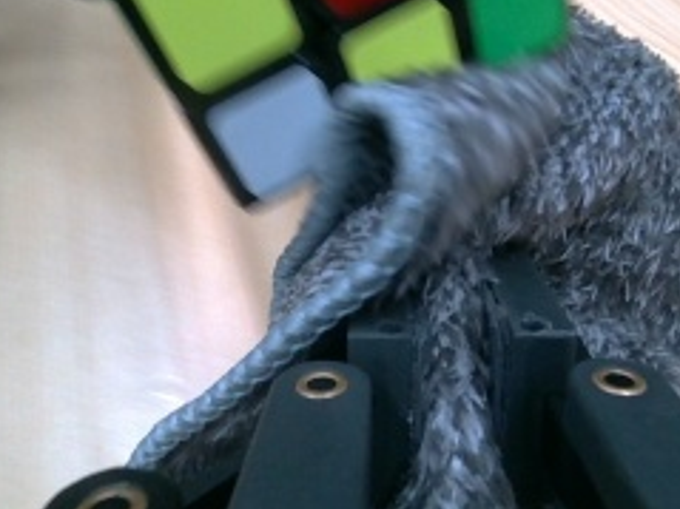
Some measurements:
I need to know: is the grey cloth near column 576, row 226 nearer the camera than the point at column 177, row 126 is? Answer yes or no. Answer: Yes.
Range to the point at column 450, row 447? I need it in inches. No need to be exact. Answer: ~3 in.
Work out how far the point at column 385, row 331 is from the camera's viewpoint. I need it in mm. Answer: ~77 mm.
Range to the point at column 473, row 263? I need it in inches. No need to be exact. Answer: ~3 in.
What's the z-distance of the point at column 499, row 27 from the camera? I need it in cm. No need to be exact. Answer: ~9 cm.
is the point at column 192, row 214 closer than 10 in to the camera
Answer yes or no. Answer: Yes.
